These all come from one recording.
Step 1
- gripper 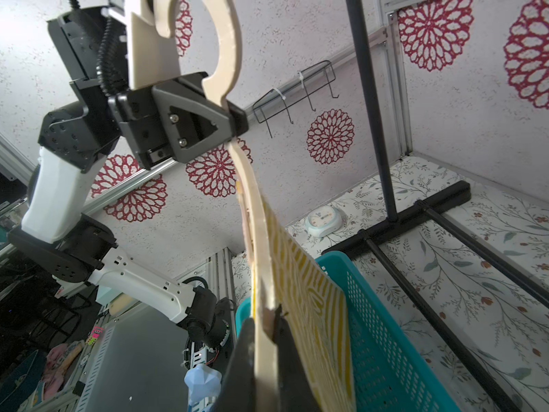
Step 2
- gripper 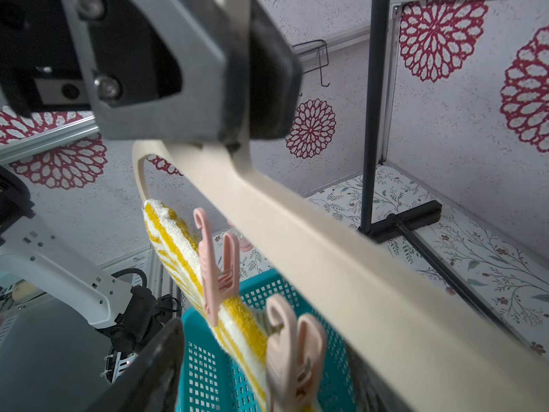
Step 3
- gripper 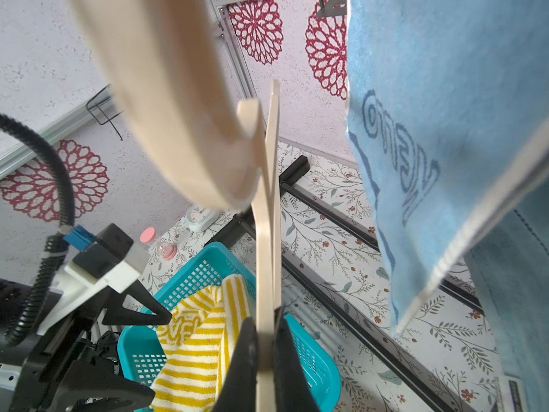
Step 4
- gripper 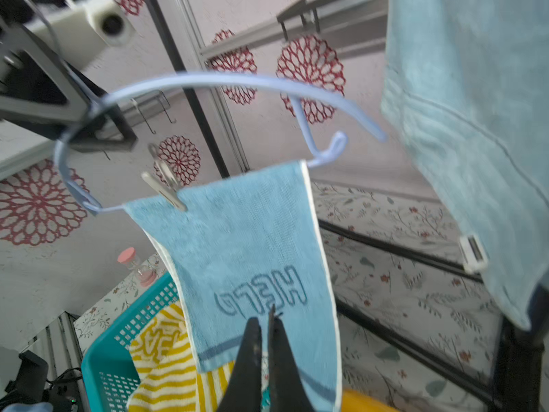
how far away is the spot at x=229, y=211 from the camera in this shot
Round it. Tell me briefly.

24 cm or so.

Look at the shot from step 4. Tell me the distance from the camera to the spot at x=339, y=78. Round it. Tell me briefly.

Around 56 cm.

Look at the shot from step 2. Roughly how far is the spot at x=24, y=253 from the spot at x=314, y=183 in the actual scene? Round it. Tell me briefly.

Just about 72 cm.

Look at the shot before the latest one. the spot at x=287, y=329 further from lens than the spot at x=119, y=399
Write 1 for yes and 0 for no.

0

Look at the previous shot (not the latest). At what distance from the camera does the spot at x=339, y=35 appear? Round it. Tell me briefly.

Somewhere near 49 cm.

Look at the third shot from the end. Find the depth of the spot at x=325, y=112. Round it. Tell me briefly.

Roughly 68 cm from the viewpoint.

